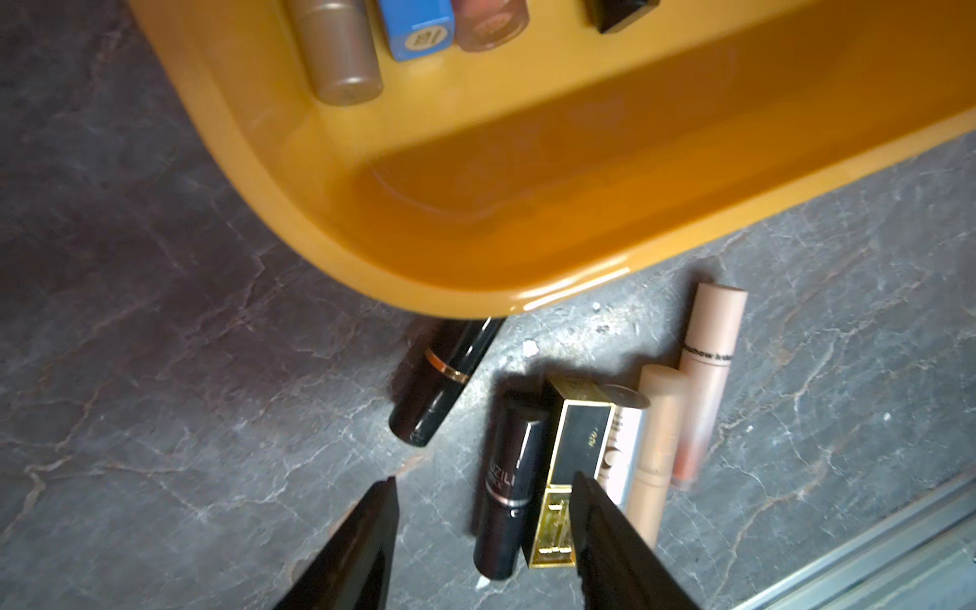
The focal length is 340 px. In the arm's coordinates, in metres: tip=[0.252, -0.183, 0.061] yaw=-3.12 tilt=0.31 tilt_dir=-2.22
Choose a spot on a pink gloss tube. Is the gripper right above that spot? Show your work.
Pink gloss tube: at (709, 337)
Where the gripper would land: (459, 398)
Offset right in the picture ~ 0.108 m
Offset up in the picture ~ 0.023 m
Picture right, in the arm's axes = (cos(yaw), sin(yaw)) = (cos(-3.12), sin(-3.12)) = (-1.000, -0.022)
Picture up, in the arm's axes = (-sin(yaw), cos(yaw)) = (0.022, -1.000)
Move = offset right * picture right + offset up * picture up = 0.108 * (-1.000, -0.022) + 0.023 * (0.022, -1.000) = (-0.107, -0.025) m
Target = tip + move = (0.252, -0.183) + (-0.107, -0.025) = (0.145, -0.208) m
Distance to move = sqrt((-0.107)**2 + (-0.025)**2) = 0.110 m
Lined up (within 0.02 m)? 0.110 >= 0.02, so no
